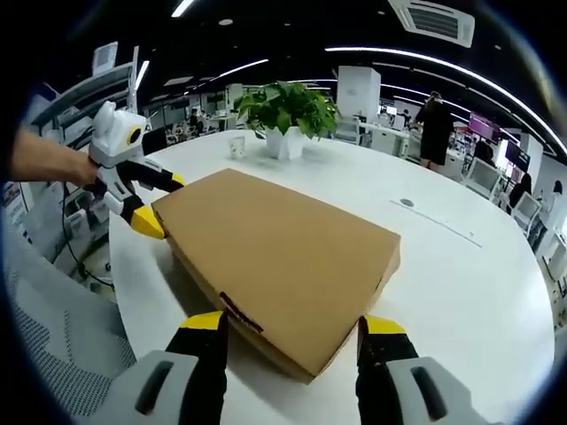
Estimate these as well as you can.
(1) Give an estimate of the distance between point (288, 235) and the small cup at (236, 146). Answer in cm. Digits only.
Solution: 64.1
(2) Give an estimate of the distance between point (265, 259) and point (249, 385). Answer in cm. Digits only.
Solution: 13.0
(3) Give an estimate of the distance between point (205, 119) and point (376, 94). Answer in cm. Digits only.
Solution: 517.5
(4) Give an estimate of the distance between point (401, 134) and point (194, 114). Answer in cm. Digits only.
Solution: 578.0
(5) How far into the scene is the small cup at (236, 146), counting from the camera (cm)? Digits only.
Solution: 66.2
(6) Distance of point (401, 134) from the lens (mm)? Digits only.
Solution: 2433
